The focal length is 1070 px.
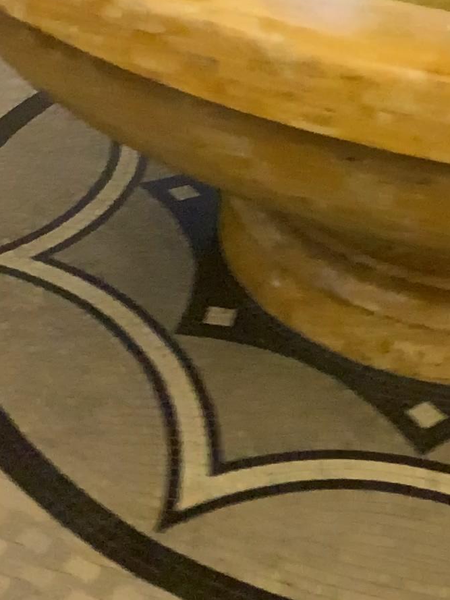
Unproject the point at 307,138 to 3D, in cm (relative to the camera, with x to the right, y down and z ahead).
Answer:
(8, -15, 100)

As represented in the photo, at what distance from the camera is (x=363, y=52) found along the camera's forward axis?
0.90 m

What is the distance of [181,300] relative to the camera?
1.87 meters

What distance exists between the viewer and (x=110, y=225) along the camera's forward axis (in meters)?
2.05

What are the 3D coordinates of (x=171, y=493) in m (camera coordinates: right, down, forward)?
(-0.07, 0.27, 1.53)

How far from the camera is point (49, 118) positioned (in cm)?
236

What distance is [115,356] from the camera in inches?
69.1

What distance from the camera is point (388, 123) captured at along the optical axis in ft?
2.99

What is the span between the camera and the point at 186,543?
146cm

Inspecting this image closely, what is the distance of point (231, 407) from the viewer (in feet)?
5.52

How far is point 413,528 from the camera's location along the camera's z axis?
4.94 feet

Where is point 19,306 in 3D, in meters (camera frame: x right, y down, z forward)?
(-0.34, 0.01, 1.84)
